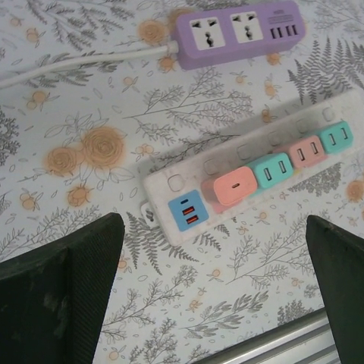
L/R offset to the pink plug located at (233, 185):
1.8 cm to the right.
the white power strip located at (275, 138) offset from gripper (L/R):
7.1 cm to the right.
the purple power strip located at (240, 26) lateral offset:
2.9 cm to the right.
